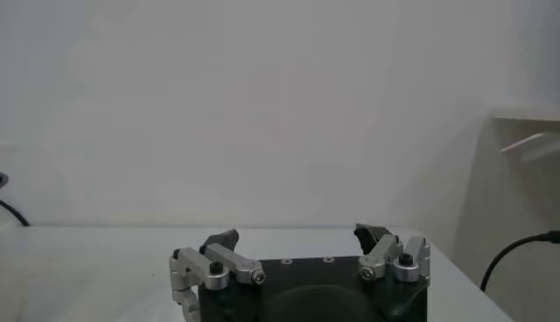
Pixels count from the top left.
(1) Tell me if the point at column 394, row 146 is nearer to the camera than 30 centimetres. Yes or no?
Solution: No.
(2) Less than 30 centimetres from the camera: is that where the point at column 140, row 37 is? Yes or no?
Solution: No.
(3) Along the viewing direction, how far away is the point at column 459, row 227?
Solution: About 52.4 centimetres.
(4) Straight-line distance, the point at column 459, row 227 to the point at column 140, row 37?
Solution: About 64.5 centimetres.
